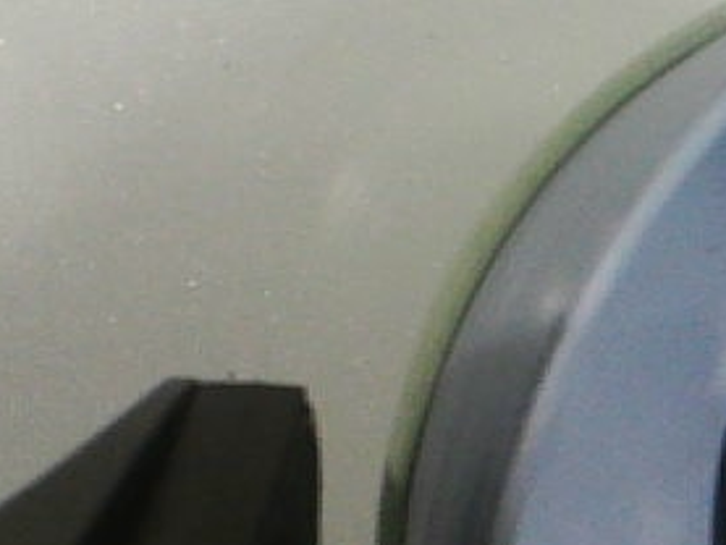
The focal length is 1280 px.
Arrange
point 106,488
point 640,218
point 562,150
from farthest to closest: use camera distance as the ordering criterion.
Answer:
point 562,150, point 640,218, point 106,488

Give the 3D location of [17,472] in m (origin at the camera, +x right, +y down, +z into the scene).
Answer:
(-0.047, 0.027, 0.189)

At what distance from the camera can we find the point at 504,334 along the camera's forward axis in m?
0.13

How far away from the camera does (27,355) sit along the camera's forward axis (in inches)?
7.38

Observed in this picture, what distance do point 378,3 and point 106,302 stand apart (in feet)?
0.19

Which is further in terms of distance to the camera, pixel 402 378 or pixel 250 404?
pixel 402 378

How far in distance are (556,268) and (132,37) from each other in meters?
0.08

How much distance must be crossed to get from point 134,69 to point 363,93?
1.25 inches

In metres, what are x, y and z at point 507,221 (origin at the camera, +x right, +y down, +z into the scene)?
(0.020, -0.007, 0.179)

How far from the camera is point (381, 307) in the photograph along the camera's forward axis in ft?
0.63

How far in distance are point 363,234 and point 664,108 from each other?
0.06 metres

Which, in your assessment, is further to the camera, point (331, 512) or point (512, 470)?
point (331, 512)

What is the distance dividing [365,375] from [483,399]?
71mm

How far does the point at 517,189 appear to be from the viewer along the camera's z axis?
0.609 feet

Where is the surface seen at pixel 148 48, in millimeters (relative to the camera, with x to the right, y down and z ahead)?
(-30, -31, 185)

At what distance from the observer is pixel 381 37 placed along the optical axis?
0.618 ft

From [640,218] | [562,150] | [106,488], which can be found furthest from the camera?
[562,150]

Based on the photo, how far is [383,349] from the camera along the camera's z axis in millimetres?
193

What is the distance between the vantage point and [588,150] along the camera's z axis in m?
0.17

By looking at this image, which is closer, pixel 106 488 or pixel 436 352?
pixel 106 488

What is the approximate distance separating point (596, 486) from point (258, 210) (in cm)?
6.2

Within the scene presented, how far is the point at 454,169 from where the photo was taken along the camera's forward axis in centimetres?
19.2

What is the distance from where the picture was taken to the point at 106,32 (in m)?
0.18
